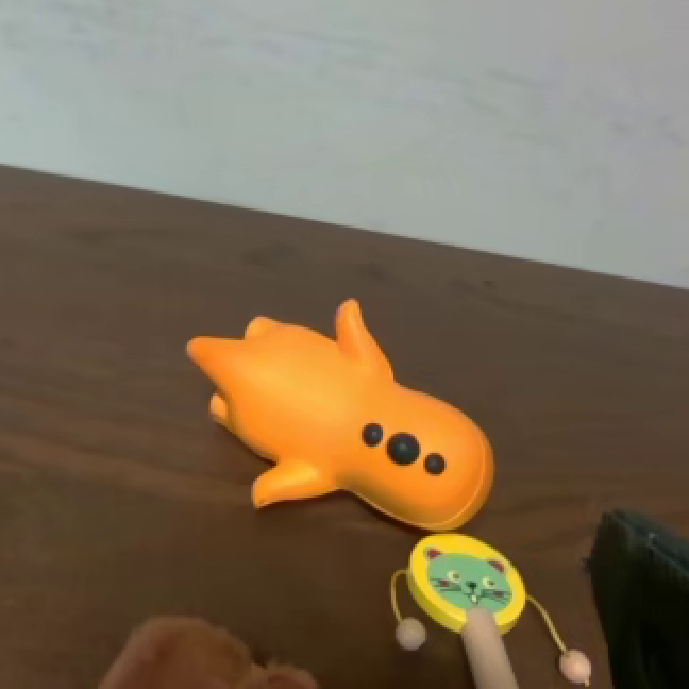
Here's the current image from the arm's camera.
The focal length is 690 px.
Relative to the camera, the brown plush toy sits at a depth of 188 mm.
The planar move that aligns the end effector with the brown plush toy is 23 mm left and 95 mm down.
